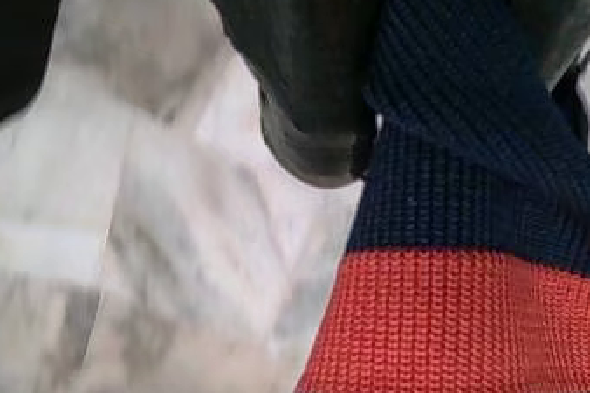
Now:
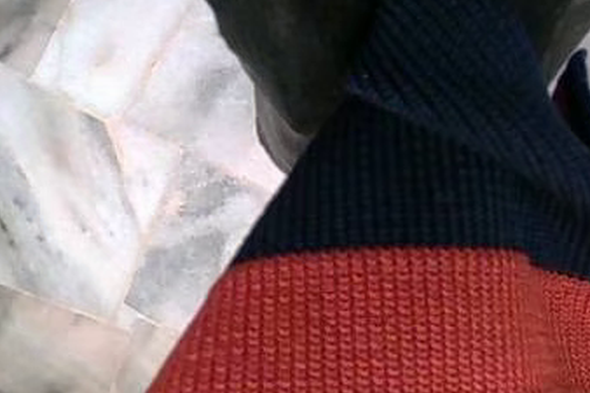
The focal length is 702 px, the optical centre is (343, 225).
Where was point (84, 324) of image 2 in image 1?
[237, 350]
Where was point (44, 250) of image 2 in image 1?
[202, 285]
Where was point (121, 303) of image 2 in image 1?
[269, 332]
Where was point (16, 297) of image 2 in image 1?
[178, 327]
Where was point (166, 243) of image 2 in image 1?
[310, 278]
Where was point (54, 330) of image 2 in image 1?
[212, 357]
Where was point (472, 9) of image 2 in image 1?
on the gripper
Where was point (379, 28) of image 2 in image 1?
on the gripper
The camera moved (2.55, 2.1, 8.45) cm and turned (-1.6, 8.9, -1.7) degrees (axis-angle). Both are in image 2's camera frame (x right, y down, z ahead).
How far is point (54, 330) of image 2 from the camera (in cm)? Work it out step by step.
Match in image 1: (212, 357)
Lens distortion: small
Corrected for the turn = (212, 357) rotated by (1.6, -8.9, 1.7) degrees = (92, 336)
Shift in x = 92 − 54 = 38 px
Pixels from centre = 92 − 343 = -251 px
Depth = (focal length × move right − pixels from centre × move ahead) ÷ shift = (702 × 2.55 − (-251) × 8.45) ÷ 38 = (1790.1 − (-2120.95)) ÷ 38 = 3911.05 ÷ 38 = 102.9 cm
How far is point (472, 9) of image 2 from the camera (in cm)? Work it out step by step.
Match in image 1: it moves with the camera, so can't triangulate
Depth by eye ≈ 5.9 cm
